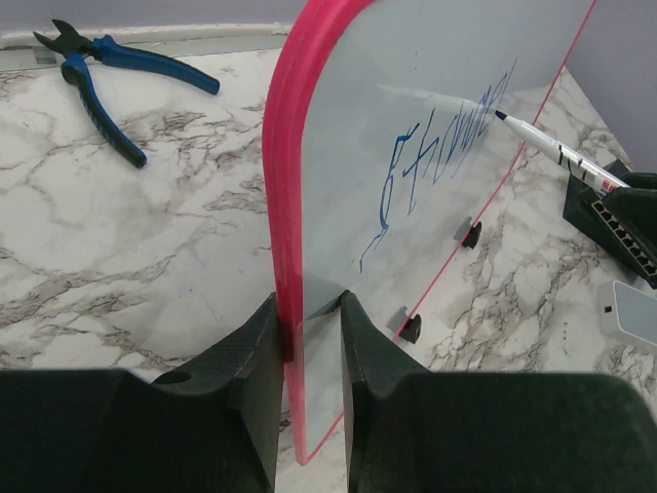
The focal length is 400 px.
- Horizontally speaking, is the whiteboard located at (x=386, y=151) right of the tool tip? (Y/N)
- Y
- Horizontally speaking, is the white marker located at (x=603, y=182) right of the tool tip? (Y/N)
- Y
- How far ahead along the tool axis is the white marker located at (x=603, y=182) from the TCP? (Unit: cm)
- 8.1 cm
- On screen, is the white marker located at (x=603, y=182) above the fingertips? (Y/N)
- Y
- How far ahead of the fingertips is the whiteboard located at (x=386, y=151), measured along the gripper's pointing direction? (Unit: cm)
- 1.1 cm
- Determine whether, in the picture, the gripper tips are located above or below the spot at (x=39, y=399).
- above
